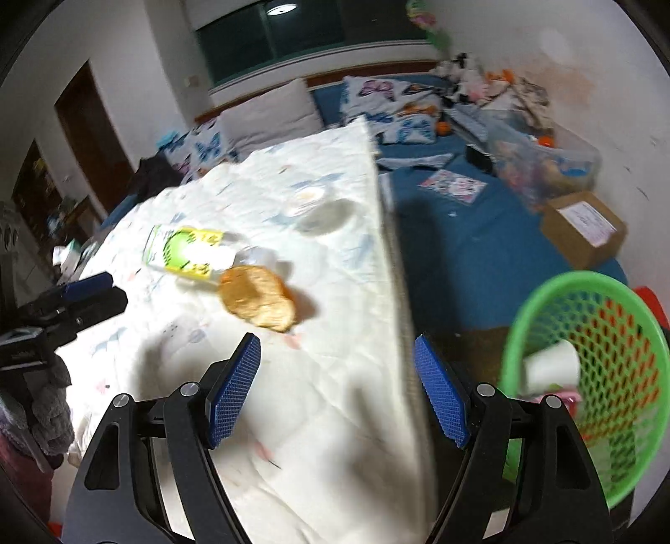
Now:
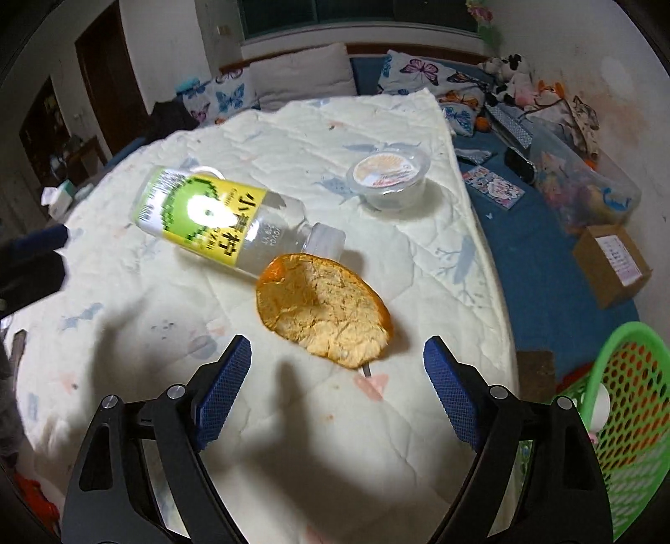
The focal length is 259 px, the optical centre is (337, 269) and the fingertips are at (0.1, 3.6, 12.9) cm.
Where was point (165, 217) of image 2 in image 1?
[165, 257]
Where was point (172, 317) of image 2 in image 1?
[176, 323]
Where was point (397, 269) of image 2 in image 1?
[314, 267]
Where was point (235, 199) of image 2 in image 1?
[204, 241]
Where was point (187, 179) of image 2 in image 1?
[175, 231]
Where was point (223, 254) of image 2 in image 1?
[201, 274]
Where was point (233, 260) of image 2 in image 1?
[208, 277]
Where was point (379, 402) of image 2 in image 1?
[298, 350]
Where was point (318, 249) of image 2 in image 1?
[252, 261]
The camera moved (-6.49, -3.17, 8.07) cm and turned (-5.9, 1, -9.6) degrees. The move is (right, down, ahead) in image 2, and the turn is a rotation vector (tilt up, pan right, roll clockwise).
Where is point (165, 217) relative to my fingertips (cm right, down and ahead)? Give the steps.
Same point in image 1: (165, 257)
Lens distortion: too large to triangulate
Depth by eye ≈ 14.5 cm
Right of the camera ≈ -11.7 cm
Down from the camera ≈ -3.5 cm
Offset = (right, down, depth) - fingertips = (-11.7, -3.5, 14.5) - (0.1, 3.6, 12.9) = (-11.8, -7.1, 1.6) cm
Between the fingers? no
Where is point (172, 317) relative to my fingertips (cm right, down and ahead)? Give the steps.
Same point in image 1: (176, 323)
Lens distortion: noticeable, but triangulation still works here
Corrected for the turn = (176, 323) rotated by (5.9, -1, 9.6) degrees = (167, 268)
Disparity in y = 268 - 317 = -49 px
Pixels from centre = 268 - 269 = -1 px
Depth = (focal length × move down - pixels from centre × move ahead) / disparity = (259 × (-3.17) - (-1) × 8.07) / (-49) = (-821.03 - (-8.07)) / (-49) = -812.96 / (-49) = 16.6 cm
Right of the camera ≈ -12.7 cm
Down from the camera ≈ 3.7 cm
Offset = (right, down, depth) - fingertips = (-12.7, 3.7, 16.6) - (0.1, 3.6, 12.9) = (-12.8, 0.1, 3.7) cm
Between the fingers? no
